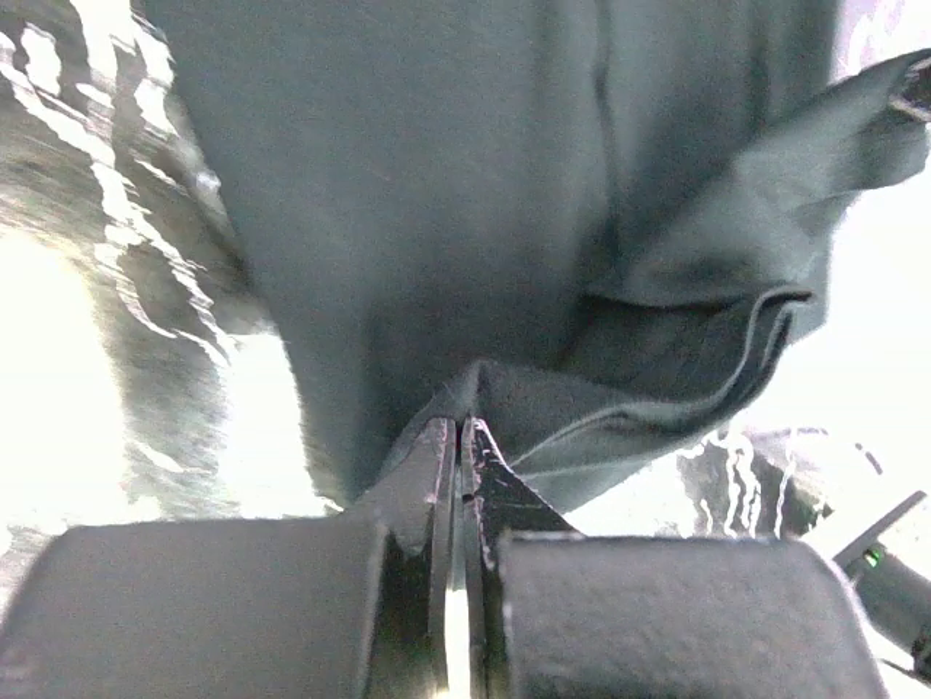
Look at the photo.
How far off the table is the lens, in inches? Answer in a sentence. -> It's 6.9 inches up.
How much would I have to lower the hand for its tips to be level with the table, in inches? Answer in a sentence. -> The tips are 2.4 inches up.
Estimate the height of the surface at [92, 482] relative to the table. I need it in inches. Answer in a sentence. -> Its height is 0.0 inches.
